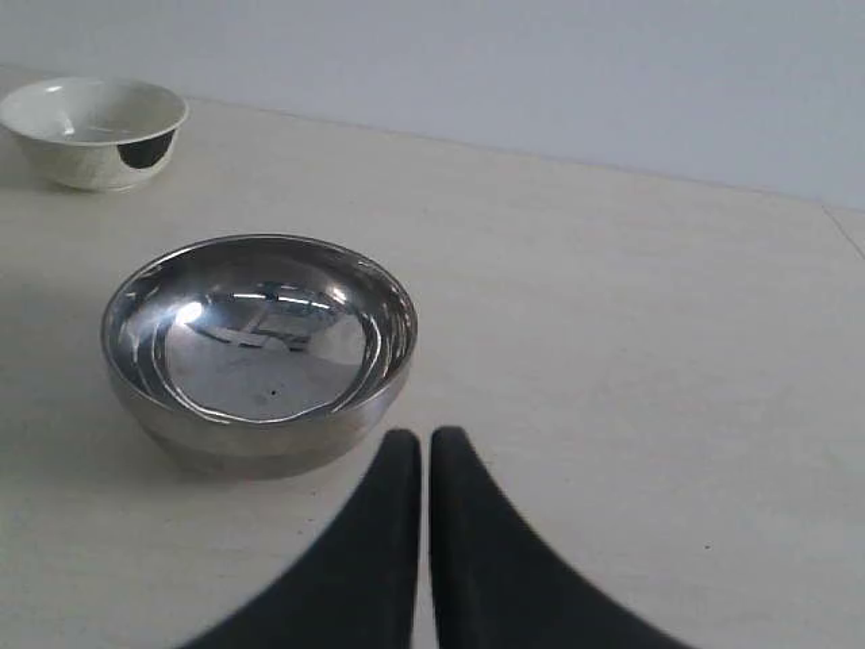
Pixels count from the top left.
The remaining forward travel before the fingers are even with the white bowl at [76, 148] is 35.4 cm.
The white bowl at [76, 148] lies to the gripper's left.
